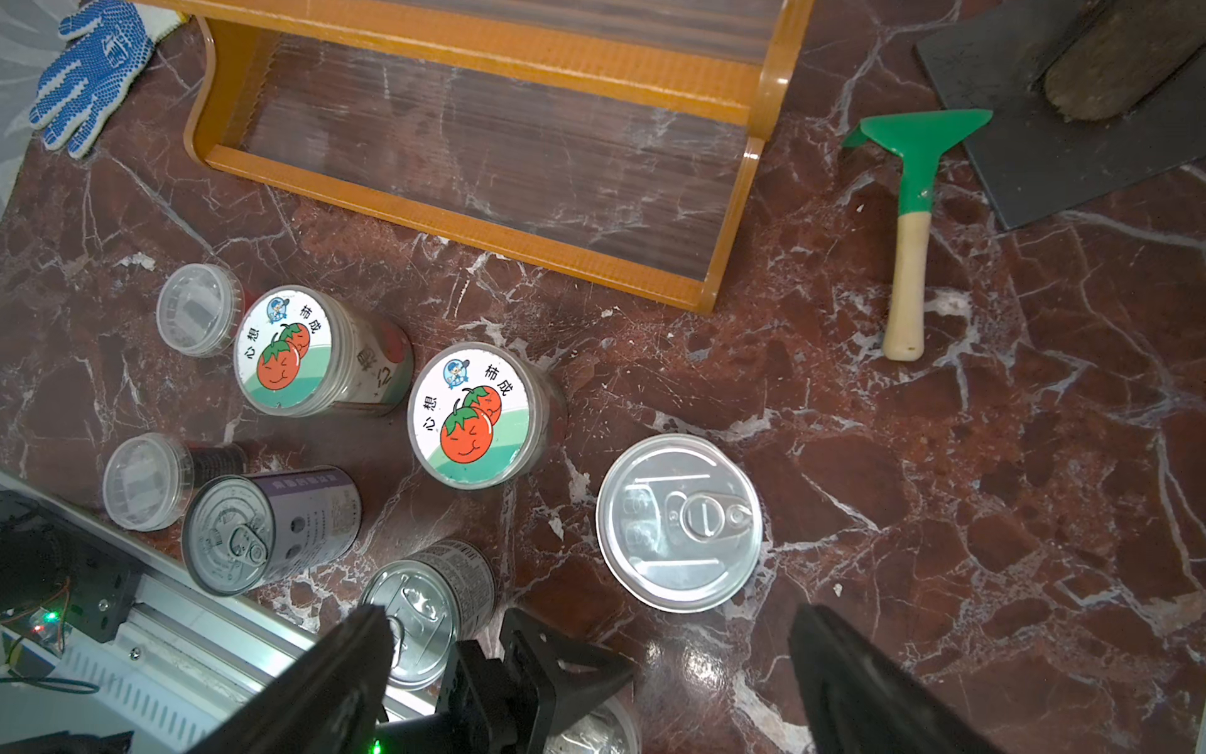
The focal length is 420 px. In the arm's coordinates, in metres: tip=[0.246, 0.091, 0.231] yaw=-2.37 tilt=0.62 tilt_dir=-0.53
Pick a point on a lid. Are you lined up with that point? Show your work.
Lid: at (680, 511)
Spot straight below the gripper: (635, 524)
Error right in the picture ≈ 0.021 m
Error up in the picture ≈ 0.006 m
Picture right, in the arm's axes = (cos(yaw), sin(yaw)) = (cos(-2.37), sin(-2.37)) = (-0.717, -0.697)
Picture up, in the arm's axes = (-sin(yaw), cos(yaw)) = (0.697, -0.717)
Move = error right × picture right + error up × picture up = 0.021 × (-0.717, -0.697) + 0.006 × (0.697, -0.717) = (-0.011, -0.019) m
Goal = tip + move = (0.246, 0.091) + (-0.011, -0.019) = (0.235, 0.072) m
Distance to move = √((-0.011)² + (-0.019)²) = 0.022 m
Lined up (within 0.02 m)? 0.022 ≥ 0.02, so no
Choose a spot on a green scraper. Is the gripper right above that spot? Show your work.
Green scraper: at (914, 134)
Spot straight below the gripper: (635, 524)
Error right in the picture ≈ 0.174 m
Error up in the picture ≈ 0.217 m
Picture right, in the arm's axes = (cos(yaw), sin(yaw)) = (cos(-2.37), sin(-2.37)) = (-0.717, -0.697)
Picture up, in the arm's axes = (-sin(yaw), cos(yaw)) = (0.697, -0.717)
Move = error right × picture right + error up × picture up = 0.174 × (-0.717, -0.697) + 0.217 × (0.697, -0.717) = (0.026, -0.277) m
Goal = tip + move = (0.246, 0.091) + (0.026, -0.277) = (0.272, -0.186) m
Distance to move = √(0.026² + (-0.277)²) = 0.278 m
Lined up (within 0.02 m)? 0.278 ≥ 0.02, so no
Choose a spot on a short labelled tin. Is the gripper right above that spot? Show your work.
Short labelled tin: at (270, 524)
Spot straight below the gripper: (635, 524)
Error right in the picture ≈ -0.244 m
Error up in the picture ≈ -0.016 m
Picture right, in the arm's axes = (cos(yaw), sin(yaw)) = (cos(-2.37), sin(-2.37)) = (-0.717, -0.697)
Picture up, in the arm's axes = (-sin(yaw), cos(yaw)) = (0.697, -0.717)
Move = error right × picture right + error up × picture up = -0.244 × (-0.717, -0.697) + (-0.016) × (0.697, -0.717) = (0.164, 0.182) m
Goal = tip + move = (0.246, 0.091) + (0.164, 0.182) = (0.410, 0.273) m
Distance to move = √(0.164² + 0.182²) = 0.245 m
Lined up (within 0.02 m)? 0.245 ≥ 0.02, so no
